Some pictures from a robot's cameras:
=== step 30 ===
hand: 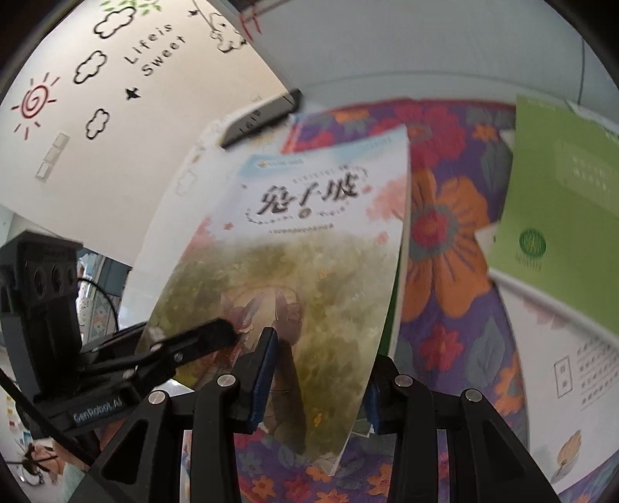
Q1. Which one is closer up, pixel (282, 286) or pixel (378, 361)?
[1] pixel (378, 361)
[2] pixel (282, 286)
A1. 1

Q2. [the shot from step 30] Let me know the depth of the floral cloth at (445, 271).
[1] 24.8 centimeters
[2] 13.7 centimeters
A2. 2

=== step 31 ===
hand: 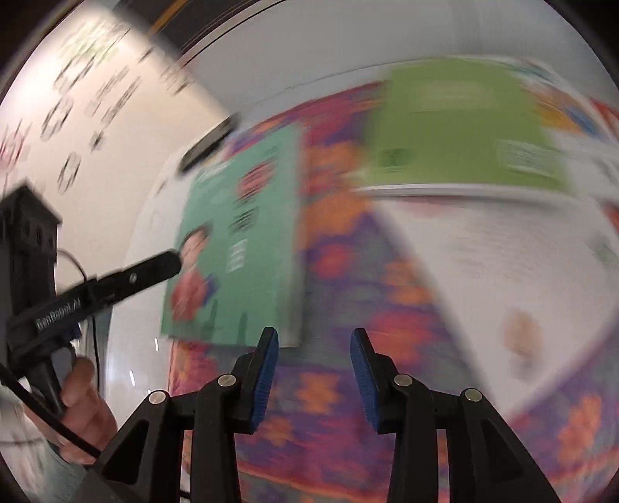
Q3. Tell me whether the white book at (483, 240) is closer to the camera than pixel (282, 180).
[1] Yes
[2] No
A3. 1

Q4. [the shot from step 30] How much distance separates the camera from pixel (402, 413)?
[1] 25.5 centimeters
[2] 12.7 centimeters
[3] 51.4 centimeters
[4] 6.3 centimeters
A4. 4

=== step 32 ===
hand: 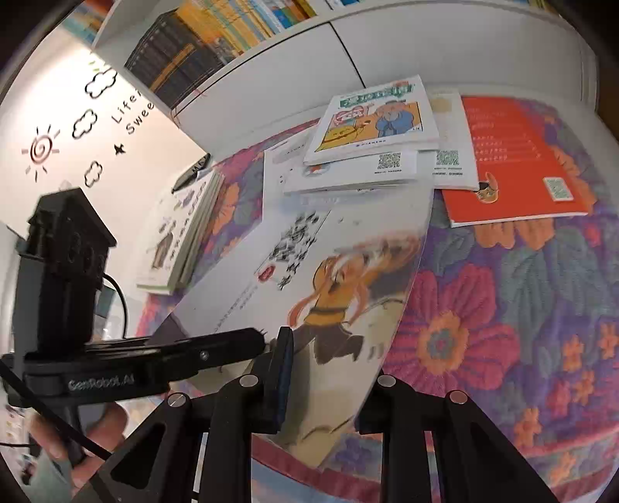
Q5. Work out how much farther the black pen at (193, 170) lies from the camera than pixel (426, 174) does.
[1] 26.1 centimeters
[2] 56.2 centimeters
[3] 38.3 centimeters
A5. 3

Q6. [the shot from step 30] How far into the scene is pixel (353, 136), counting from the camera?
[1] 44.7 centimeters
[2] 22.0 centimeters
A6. 2

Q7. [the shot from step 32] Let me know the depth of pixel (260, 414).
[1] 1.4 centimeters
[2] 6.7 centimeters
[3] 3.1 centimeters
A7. 2

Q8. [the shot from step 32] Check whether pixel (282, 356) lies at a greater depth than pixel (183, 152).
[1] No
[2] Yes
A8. 1

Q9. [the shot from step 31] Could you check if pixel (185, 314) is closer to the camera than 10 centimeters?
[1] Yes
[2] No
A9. 2

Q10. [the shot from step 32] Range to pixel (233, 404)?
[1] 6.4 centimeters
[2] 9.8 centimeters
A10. 1

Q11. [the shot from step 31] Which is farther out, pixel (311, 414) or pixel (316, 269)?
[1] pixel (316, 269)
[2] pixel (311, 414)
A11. 1

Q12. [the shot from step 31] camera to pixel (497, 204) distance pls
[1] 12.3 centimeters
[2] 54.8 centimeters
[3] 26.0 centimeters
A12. 1

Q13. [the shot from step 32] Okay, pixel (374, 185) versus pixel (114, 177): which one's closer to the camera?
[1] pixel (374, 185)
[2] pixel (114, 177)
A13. 1

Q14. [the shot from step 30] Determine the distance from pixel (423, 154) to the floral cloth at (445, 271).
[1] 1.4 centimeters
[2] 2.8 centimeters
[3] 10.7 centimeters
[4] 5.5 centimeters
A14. 3

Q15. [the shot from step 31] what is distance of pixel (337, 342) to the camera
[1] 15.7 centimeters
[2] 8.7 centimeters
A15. 1

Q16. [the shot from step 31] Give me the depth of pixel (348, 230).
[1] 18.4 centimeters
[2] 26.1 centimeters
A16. 1

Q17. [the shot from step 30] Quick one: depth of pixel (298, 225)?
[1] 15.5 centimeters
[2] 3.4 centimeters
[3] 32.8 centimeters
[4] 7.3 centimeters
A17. 1

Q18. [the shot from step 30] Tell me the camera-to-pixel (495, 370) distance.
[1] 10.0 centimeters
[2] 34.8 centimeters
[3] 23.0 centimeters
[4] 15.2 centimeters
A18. 1

